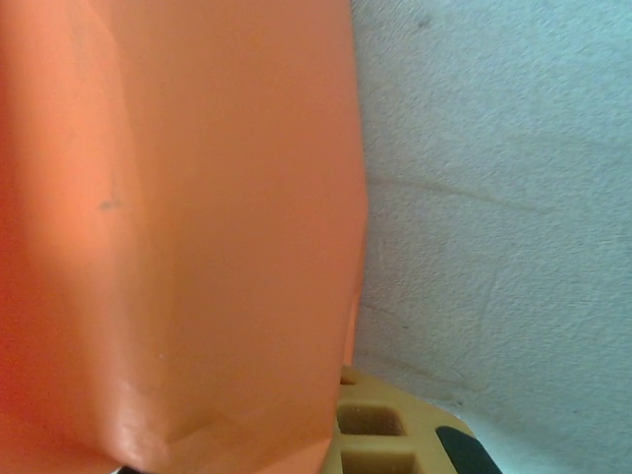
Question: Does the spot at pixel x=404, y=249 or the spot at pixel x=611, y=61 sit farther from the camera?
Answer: The more distant is the spot at pixel x=404, y=249.

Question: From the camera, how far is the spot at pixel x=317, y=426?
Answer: It's 6.4 cm away.

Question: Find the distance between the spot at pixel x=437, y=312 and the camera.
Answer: 9.3 cm or so.

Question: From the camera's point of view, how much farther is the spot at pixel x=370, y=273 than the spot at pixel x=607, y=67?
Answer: by 2.8 cm

